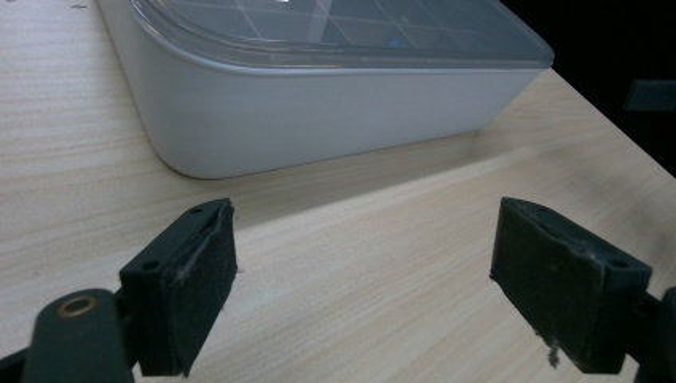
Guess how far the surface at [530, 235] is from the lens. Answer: 0.082 m.
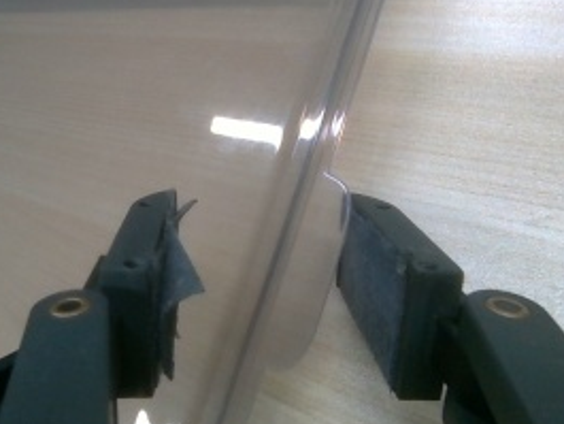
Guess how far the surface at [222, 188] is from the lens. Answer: 0.148 m.
